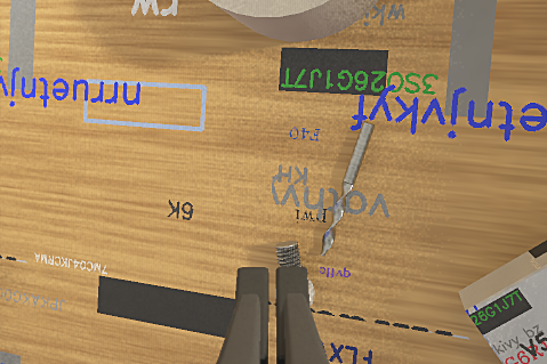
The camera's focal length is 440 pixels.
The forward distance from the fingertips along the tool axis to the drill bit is 3.5 inches.
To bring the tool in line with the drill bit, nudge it right.
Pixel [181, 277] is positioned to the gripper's left.
